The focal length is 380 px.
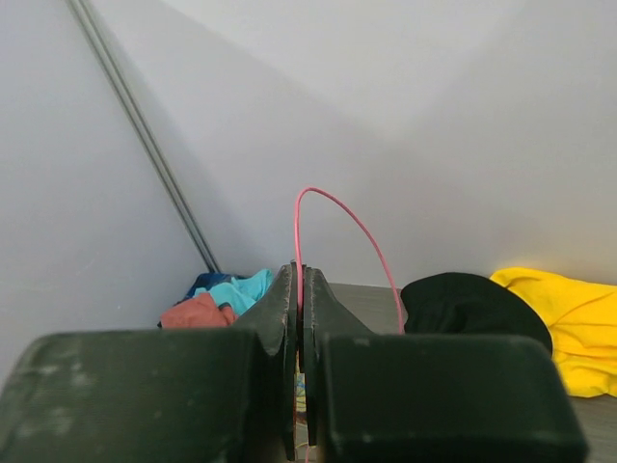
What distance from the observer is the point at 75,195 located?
0.831m

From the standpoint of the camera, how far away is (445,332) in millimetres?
726

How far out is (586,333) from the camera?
64.8 cm

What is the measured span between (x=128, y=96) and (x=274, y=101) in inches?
15.99

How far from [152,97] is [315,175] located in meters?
0.444

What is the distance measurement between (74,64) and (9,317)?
0.548 metres

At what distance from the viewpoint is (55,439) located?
29 millimetres

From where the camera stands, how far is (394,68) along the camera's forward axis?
64.7 centimetres

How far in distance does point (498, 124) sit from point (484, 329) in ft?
1.245

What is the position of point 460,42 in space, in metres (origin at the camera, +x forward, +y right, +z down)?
(0.586, 0.236, -0.294)

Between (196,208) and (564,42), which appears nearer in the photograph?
(564,42)

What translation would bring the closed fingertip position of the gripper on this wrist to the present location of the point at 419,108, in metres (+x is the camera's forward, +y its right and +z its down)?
(0.520, 0.199, -0.236)

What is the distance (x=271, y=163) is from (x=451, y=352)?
870 mm

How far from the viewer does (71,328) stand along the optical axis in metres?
0.832

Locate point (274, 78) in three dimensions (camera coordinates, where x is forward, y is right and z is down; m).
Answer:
(0.750, -0.071, -0.304)

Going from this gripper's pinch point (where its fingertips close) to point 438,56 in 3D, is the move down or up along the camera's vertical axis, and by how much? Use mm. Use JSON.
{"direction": "up", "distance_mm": 302}

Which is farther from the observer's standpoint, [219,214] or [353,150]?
[219,214]

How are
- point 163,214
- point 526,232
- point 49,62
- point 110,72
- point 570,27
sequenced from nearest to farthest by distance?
1. point 570,27
2. point 526,232
3. point 49,62
4. point 110,72
5. point 163,214

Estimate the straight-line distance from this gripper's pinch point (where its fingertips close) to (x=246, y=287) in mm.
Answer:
868

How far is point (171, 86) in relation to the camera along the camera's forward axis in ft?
2.836

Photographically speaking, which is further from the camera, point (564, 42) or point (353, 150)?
point (353, 150)

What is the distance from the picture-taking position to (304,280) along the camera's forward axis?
126 millimetres

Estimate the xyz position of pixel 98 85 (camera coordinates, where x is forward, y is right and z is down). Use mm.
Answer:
(869, -491, -338)

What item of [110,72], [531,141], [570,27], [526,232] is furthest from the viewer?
[110,72]

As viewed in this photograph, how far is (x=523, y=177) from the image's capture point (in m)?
0.667

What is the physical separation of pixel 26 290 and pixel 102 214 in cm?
22.4

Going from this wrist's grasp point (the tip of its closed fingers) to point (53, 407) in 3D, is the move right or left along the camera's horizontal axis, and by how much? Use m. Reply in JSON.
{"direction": "left", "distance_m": 0.018}
